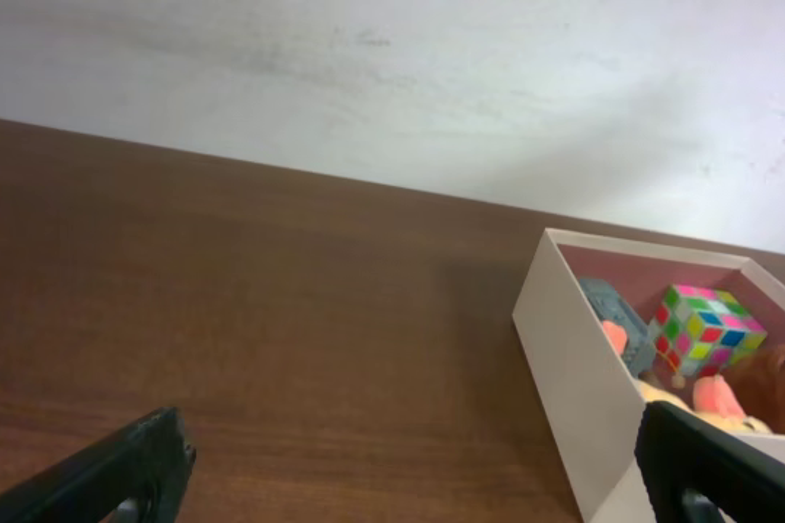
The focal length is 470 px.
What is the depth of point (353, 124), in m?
0.580
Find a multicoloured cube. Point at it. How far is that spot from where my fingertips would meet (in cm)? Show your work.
Where the fingertips would meet: pixel (413, 429), depth ≈ 9.5 cm
Multicoloured cube: pixel (705, 333), depth ≈ 37.2 cm
Forward = object depth − fingertip depth = 37.2 − 9.5 = 27.7 cm
Right of the fingertips ≈ 22.9 cm
Down from the fingertips ≈ 2.2 cm
Total distance = √(forward² + right² + down²) = √(27.7² + 22.9² + 2.2²) = 36.0 cm
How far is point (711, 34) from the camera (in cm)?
53.1
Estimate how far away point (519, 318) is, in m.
0.408
